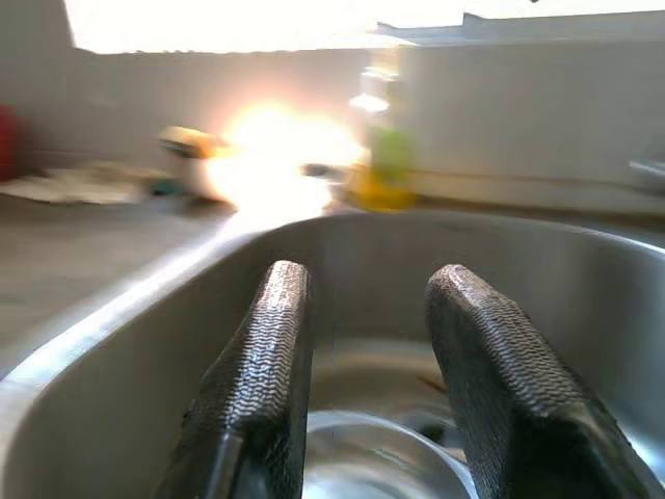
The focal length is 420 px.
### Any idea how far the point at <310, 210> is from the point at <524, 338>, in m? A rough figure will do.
About 0.45 m

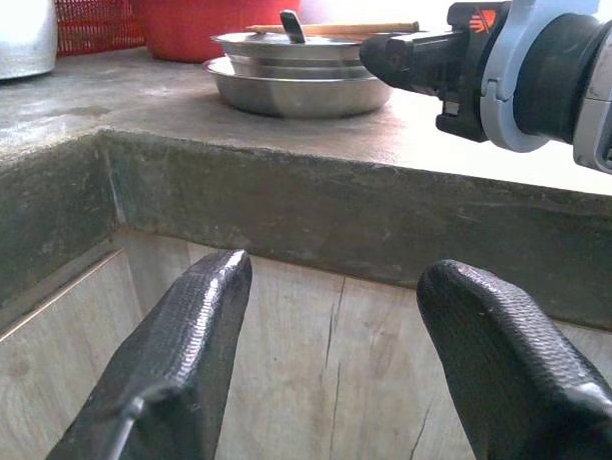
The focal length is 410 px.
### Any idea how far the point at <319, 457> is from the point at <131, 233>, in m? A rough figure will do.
About 0.30 m

